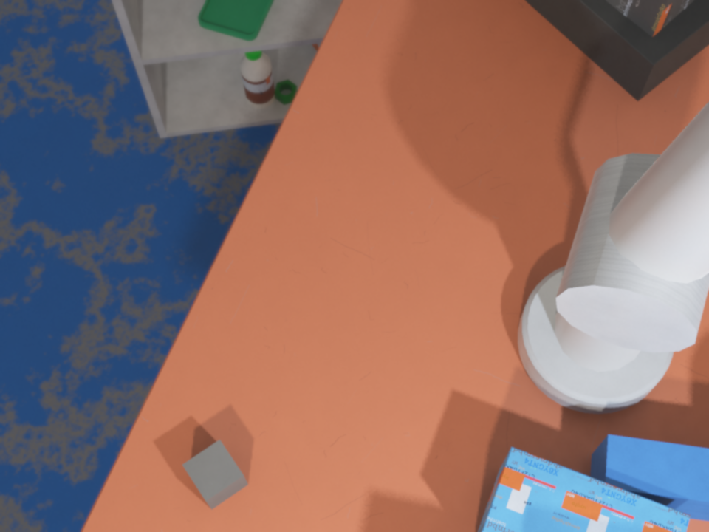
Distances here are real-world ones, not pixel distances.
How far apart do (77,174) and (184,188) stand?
20.1cm

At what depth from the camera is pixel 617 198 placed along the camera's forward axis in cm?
68.8

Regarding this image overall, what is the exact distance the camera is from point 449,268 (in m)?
0.905

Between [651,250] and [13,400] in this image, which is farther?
[13,400]

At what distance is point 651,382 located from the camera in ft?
2.716

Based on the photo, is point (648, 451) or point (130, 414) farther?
point (130, 414)

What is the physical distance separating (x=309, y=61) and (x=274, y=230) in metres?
1.159

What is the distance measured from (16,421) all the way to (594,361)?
48.09 inches

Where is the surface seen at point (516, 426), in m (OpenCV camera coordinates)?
(0.130, 0.129, 0.850)

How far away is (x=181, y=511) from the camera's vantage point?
32.51 inches

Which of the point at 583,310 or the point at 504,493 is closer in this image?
the point at 583,310

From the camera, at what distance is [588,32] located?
0.962m

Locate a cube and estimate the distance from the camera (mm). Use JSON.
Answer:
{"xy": [216, 474], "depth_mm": 803}

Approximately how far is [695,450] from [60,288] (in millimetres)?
1326

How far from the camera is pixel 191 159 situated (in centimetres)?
195.8

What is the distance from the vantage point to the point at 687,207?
0.583 m

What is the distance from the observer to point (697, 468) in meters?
0.772

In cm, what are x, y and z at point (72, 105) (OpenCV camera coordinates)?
(-53.3, -30.3, 200.6)
